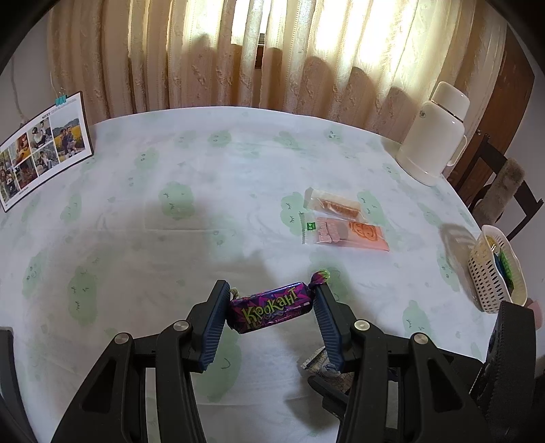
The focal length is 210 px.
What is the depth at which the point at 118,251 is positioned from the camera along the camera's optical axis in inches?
7.26

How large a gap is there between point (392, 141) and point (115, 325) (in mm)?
657

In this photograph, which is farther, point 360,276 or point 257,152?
point 257,152

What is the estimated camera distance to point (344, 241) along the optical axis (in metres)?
0.230

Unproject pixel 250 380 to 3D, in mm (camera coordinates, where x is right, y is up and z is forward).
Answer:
(-17, -120, 137)

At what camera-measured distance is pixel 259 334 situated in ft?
0.536

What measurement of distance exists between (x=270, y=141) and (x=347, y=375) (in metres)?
0.364

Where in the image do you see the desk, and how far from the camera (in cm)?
(204, 204), 24.3 cm

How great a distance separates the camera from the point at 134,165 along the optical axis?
27.3 cm

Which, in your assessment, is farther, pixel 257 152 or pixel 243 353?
pixel 257 152

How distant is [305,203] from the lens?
0.271m

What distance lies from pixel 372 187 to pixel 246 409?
1.155 feet

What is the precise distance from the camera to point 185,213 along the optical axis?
231mm

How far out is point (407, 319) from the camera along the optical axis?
18.5 cm

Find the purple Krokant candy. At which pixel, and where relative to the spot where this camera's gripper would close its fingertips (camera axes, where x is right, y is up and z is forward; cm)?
[269, 307], offset (-0.1, -0.7, -2.0)

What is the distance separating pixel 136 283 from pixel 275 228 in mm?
162

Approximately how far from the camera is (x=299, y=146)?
36.3 cm

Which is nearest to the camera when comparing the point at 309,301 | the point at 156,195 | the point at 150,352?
the point at 150,352

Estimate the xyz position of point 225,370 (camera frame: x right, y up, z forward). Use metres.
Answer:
(-0.037, -0.112, 0.139)

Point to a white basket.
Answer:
(494, 273)
